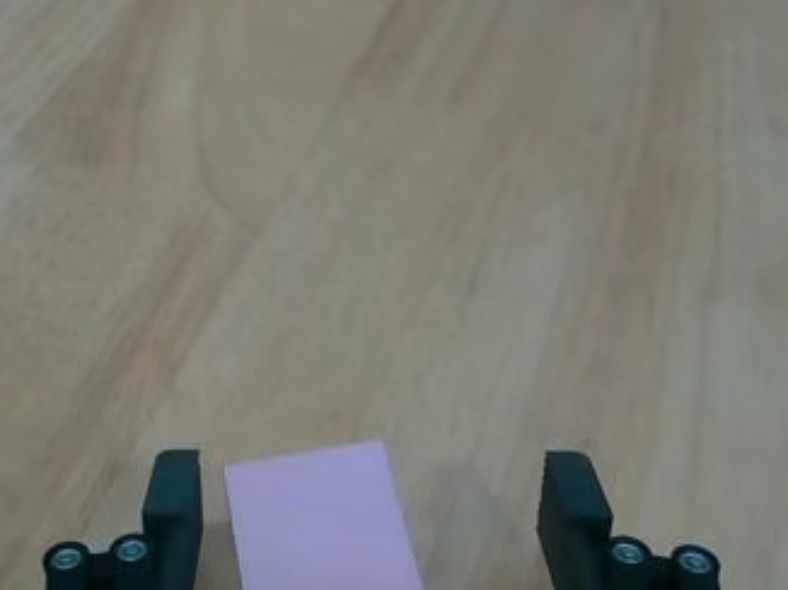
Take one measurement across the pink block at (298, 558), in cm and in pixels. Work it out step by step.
Real size ≈ 3.0 cm
Edge pixels: (238, 567), (411, 544)
Size in the image = sqrt((411 - 238)^2 + (567 - 544)^2) = 175 px
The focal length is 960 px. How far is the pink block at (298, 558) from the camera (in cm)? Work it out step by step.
Depth = focal length * real size / size in the image = 960 * 3.0 / 175 = 16.5 cm
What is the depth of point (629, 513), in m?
0.200
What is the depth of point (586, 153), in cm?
26.9
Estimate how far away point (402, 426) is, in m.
0.211
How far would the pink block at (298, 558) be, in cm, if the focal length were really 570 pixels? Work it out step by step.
Depth = focal length * real size / size in the image = 570 * 3.0 / 175 = 9.8 cm
